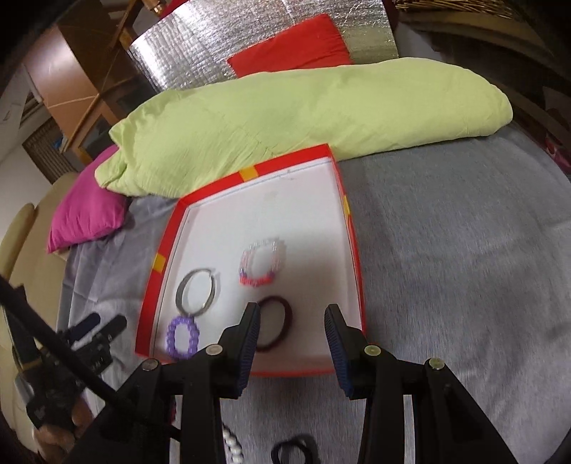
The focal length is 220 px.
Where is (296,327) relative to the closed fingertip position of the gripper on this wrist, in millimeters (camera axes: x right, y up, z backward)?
(5, -27, -48)

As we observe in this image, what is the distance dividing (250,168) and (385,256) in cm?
22.5

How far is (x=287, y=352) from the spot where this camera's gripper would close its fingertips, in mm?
61

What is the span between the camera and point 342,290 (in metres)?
0.180

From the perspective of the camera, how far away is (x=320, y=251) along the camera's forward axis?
210 millimetres

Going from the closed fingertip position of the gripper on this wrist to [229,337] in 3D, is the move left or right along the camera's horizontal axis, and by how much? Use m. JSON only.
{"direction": "left", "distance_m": 0.028}

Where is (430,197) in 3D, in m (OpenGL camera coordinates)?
(0.156, 0.060, -0.201)

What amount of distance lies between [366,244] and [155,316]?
0.279 m

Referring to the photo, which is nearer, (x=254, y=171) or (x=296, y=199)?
(x=296, y=199)

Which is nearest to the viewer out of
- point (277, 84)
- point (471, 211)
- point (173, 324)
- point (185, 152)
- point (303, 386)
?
point (303, 386)

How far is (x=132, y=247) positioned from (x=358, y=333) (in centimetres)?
51.4

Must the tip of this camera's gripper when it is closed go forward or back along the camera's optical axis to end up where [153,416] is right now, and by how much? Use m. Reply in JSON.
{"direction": "back", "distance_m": 0.085}

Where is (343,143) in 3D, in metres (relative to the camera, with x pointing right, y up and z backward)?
(0.073, 0.146, -0.265)

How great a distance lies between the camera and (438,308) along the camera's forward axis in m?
0.143

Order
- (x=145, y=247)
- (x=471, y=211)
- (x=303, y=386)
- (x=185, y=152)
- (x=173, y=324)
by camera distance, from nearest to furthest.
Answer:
1. (x=303, y=386)
2. (x=471, y=211)
3. (x=173, y=324)
4. (x=185, y=152)
5. (x=145, y=247)

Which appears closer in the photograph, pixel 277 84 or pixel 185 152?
pixel 277 84

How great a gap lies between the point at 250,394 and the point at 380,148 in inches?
12.74

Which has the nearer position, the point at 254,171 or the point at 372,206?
the point at 372,206

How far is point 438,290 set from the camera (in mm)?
151

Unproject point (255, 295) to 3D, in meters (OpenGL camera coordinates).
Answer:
(-0.033, -0.043, -0.210)

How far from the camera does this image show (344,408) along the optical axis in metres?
0.130

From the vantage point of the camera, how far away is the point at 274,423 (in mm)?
140

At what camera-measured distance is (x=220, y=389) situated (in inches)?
2.67

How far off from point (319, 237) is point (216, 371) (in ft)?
0.558

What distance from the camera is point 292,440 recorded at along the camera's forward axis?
0.416 ft

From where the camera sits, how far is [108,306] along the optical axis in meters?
0.324

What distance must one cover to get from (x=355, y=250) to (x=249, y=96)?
27.6cm
